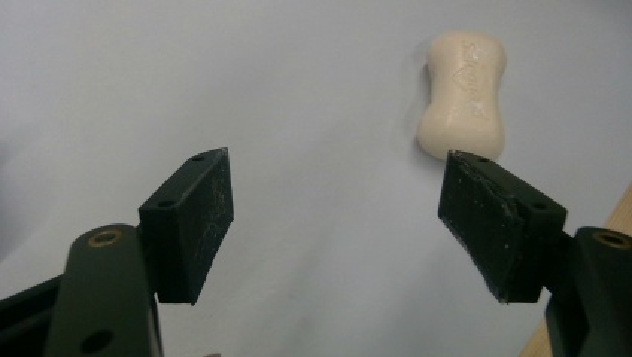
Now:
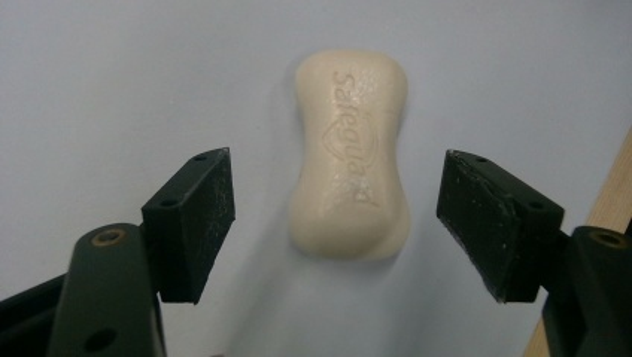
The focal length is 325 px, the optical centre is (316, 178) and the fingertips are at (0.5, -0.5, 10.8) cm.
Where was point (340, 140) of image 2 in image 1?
[464, 79]
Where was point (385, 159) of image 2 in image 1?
[493, 96]
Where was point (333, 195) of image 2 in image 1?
[458, 109]
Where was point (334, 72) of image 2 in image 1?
[462, 40]
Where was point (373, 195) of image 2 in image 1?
[485, 114]
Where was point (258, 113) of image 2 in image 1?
[394, 70]
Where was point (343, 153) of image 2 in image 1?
[466, 87]
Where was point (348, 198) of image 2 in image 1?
[468, 112]
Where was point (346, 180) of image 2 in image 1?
[467, 102]
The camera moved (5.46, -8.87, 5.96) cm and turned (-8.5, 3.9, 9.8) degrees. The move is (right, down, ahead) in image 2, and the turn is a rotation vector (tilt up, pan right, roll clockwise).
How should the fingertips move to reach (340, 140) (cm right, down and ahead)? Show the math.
Same point in image 1: (464, 79)
Lens distortion: small
Corrected for the turn = (464, 79) rotated by (8.5, -3.9, -9.8) degrees = (423, 4)
Disparity in y = 4 - 140 = -136 px
Pixels from centre = 4 - 178 = -174 px
Depth = (focal length * move down - pixels from centre * move ahead) / disparity = (325 * (-8.87) - (-174) * 5.96) / (-136) = (-2882.75 - (-1037.04)) / (-136) = -1845.71 / (-136) = 13.6 cm
Right of the camera = (x - centre x) * depth / focal length = (340 - 316) * 13.6 / 325 = 1.0 cm
Down from the camera = (y - centre y) * depth / focal length = (140 - 178) * 13.6 / 325 = -1.6 cm
Offset = (right, down, depth) - fingertips = (1.0, -1.6, 13.6) - (0.5, -0.5, 10.8) = (0.5, -1.1, 2.8) cm
Is that point where the fingertips would close? no
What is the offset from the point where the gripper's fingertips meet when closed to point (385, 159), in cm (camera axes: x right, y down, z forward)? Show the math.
Same point in image 1: (493, 96)
Lens distortion: small
Corrected for the turn = (493, 96) rotated by (8.5, -3.9, -9.8) degrees = (454, 18)
Disparity in y = 18 - 159 = -141 px
Pixels from centre = 18 - 178 = -160 px
Depth = (focal length * move down - pixels from centre * move ahead) / disparity = (325 * (-8.87) - (-160) * 5.96) / (-141) = (-2882.75 - (-953.6)) / (-141) = -1929.15 / (-141) = 13.7 cm
Right of the camera = (x - centre x) * depth / focal length = (385 - 316) * 13.7 / 325 = 2.9 cm
Down from the camera = (y - centre y) * depth / focal length = (159 - 178) * 13.7 / 325 = -0.8 cm
Offset = (right, down, depth) - fingertips = (2.9, -0.8, 13.7) - (0.5, -0.5, 10.8) = (2.4, -0.3, 2.9) cm
Is that point where the fingertips would close? no
